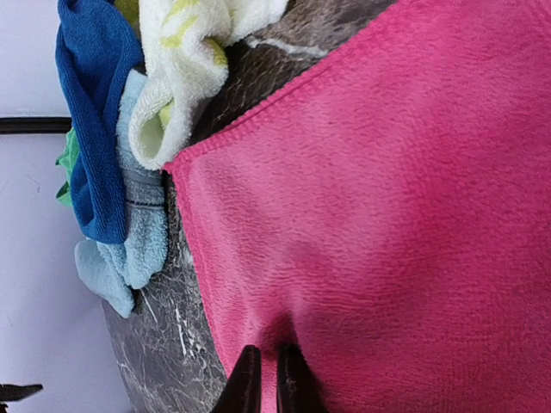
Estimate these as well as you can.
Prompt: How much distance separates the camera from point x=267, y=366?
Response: ~9.3 centimetres

